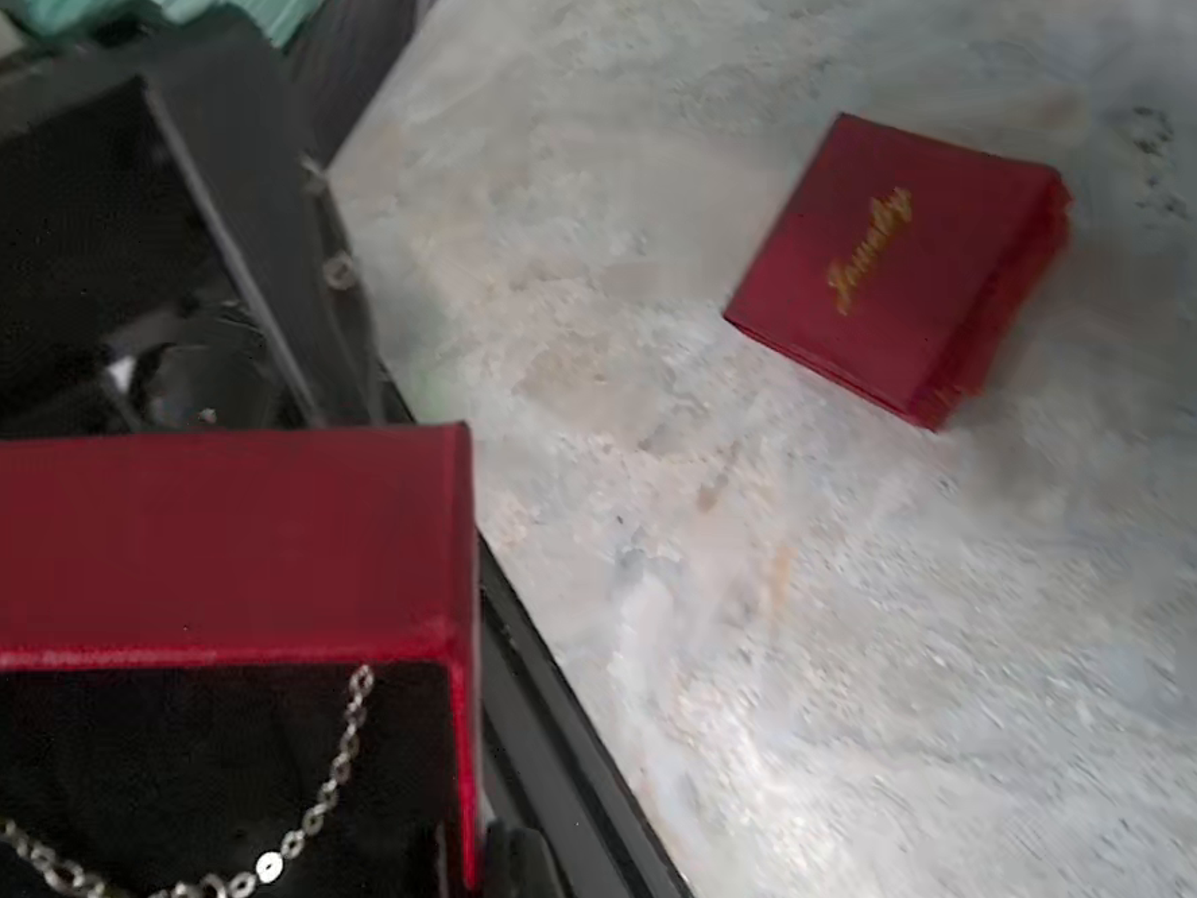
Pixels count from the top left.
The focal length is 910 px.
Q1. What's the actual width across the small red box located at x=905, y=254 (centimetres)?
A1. 8.4 cm

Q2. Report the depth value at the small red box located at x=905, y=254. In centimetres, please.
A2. 30.7 cm

